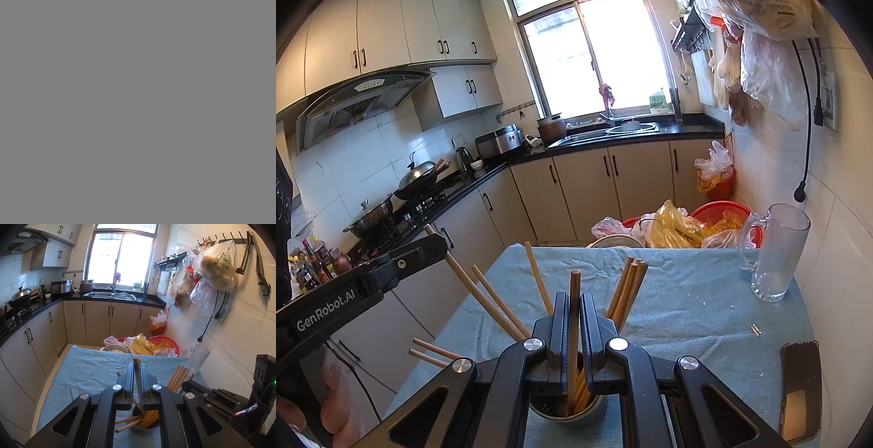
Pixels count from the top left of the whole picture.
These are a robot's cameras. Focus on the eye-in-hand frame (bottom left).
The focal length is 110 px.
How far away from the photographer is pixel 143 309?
52.98 inches

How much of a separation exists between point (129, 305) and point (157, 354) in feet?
2.47

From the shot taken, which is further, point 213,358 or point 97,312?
point 97,312

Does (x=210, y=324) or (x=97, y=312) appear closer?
(x=210, y=324)

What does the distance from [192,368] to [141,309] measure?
105.6cm

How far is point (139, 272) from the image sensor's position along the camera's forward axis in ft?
5.35

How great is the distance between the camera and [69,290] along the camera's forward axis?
1.17 metres

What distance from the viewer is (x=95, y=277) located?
159.3 centimetres

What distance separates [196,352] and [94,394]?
17.63 inches

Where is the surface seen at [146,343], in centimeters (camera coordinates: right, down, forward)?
(7.4, 4.1, 87.5)

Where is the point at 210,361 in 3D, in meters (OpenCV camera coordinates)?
(0.464, 0.147, 0.550)

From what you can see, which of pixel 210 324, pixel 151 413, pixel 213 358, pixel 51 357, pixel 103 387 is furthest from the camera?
pixel 51 357

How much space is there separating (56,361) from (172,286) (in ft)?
5.71

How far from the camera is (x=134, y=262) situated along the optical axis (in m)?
1.52

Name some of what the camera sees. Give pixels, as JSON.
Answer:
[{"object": "metal cup", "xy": [144, 428]}]

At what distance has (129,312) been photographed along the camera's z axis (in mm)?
1352

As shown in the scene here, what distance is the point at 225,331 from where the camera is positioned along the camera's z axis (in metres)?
0.45

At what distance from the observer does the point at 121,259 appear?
4.794ft
